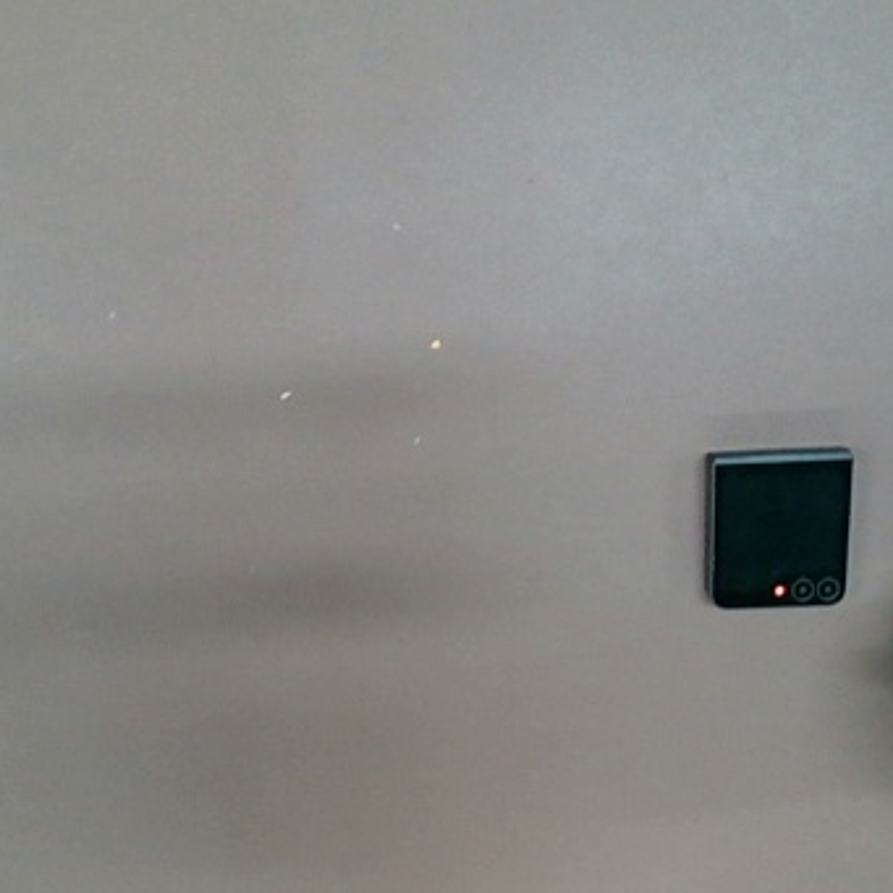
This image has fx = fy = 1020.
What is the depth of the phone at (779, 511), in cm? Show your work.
Real size ≈ 8.3 cm
Edges: (779, 451), (779, 606)
Apparent size = 606 - 451 = 155 px
Distance = focal length * real size / apparent size = 1020 * 8.3 / 155 = 54.6 cm
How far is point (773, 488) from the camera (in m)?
0.520
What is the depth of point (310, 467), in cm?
54.2
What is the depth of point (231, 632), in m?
0.570
